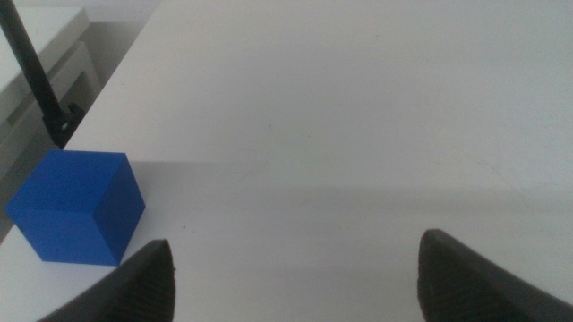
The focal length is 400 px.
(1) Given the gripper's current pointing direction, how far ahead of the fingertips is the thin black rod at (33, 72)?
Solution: 302 mm.
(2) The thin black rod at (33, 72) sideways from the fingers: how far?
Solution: I'd say 248 mm left.
